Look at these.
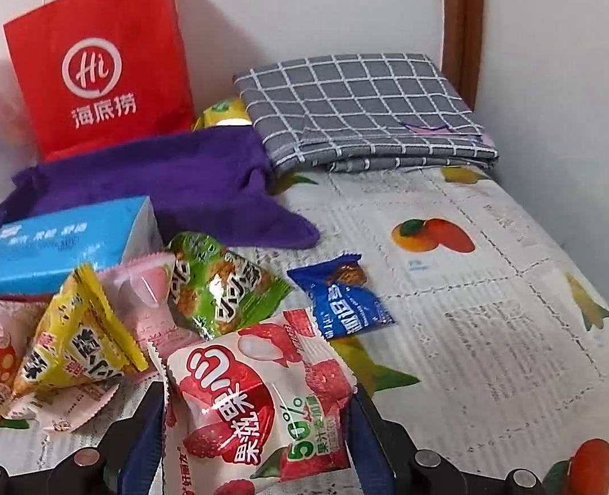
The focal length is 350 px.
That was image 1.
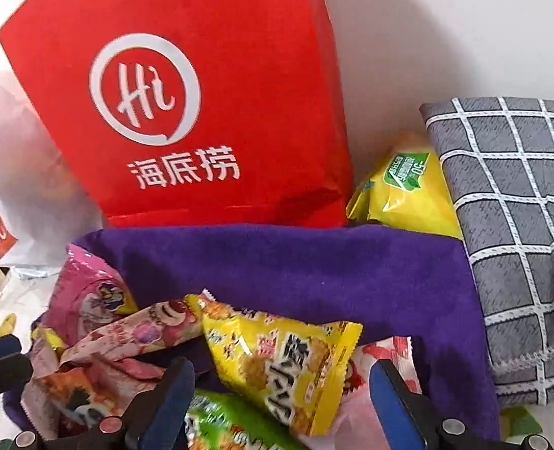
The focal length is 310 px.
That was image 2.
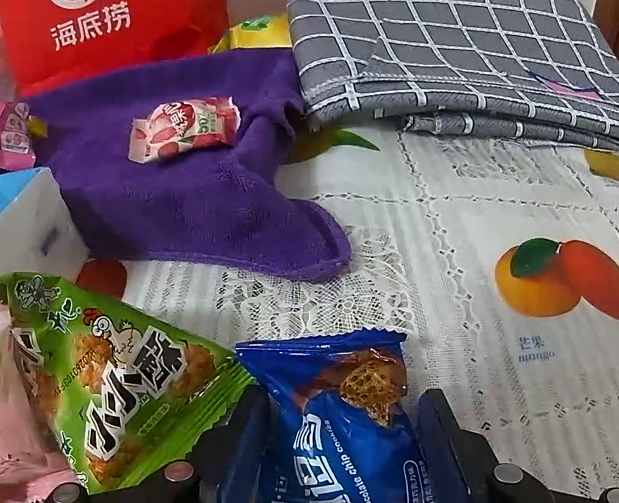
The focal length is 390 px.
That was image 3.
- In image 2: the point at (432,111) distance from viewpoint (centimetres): 22.1
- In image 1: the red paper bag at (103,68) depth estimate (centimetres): 35.0
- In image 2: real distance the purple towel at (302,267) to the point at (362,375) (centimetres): 9.9
